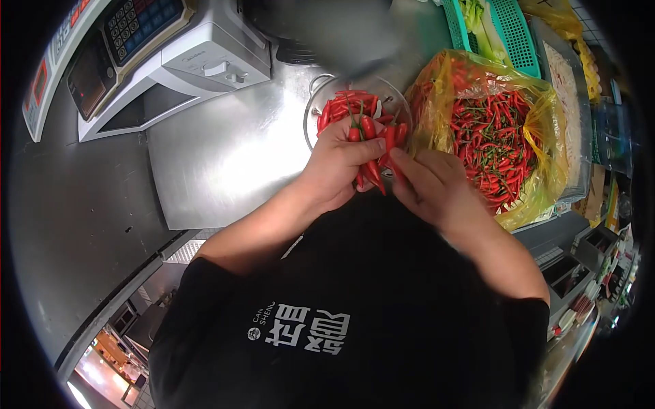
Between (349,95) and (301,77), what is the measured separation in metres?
0.126

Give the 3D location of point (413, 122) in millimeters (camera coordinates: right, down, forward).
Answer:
(141, -132, 307)

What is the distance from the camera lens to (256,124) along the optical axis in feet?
1.375

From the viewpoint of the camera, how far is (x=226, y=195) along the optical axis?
0.479 m

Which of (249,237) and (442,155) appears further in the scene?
(249,237)

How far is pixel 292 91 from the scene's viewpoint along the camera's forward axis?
1.291 ft

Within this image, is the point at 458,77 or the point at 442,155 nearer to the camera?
the point at 442,155

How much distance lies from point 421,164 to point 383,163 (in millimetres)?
52

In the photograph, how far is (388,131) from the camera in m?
0.211

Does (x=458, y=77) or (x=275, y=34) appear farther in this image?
(x=458, y=77)

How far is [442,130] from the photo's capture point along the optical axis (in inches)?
10.82

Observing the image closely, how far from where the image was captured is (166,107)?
1.210 ft

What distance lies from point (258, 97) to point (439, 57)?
0.378 meters

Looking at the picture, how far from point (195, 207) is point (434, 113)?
1.923 feet

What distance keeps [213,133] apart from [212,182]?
0.122 meters

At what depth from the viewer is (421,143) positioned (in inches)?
11.43

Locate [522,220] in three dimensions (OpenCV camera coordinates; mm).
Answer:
(448, 41, 322)

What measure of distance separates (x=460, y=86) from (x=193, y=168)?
62.1 centimetres

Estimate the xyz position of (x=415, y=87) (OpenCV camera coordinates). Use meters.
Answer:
(0.155, -0.204, 0.306)

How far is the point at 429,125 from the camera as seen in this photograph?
0.273 m

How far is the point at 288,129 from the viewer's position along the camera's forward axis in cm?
41.8
